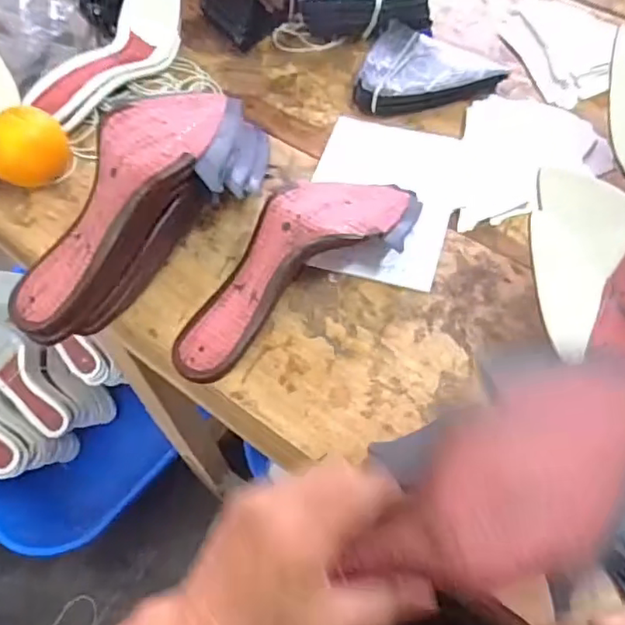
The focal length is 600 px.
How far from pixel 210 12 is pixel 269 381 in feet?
1.494

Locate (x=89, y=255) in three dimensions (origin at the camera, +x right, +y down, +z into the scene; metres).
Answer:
(-0.165, -0.042, 0.444)

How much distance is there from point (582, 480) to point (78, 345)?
38.86 inches

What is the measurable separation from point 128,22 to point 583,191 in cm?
49.8

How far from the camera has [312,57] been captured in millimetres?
651

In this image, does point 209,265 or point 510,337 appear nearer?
point 510,337

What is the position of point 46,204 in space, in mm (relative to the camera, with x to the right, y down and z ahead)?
(-247, -100, 555)

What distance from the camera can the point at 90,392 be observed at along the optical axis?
45.23 inches

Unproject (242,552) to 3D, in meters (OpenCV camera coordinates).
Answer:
(-0.035, 0.122, 0.302)

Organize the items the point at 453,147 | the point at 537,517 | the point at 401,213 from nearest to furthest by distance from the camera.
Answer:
the point at 537,517, the point at 401,213, the point at 453,147

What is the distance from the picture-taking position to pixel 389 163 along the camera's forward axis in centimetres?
54.8

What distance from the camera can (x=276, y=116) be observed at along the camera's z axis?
599mm

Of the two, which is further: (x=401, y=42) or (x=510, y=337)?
(x=401, y=42)

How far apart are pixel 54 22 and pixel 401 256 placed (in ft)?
4.641

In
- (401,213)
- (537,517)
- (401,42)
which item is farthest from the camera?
(401,42)

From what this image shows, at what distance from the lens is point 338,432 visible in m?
0.421

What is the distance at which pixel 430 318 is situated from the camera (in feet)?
1.542

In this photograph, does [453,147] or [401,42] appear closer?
[453,147]

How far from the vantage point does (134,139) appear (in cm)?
44.0

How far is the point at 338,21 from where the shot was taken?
0.617 m

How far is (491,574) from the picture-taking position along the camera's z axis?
10.39 inches

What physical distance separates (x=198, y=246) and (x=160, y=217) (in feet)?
0.226

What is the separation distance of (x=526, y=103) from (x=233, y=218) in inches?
12.24
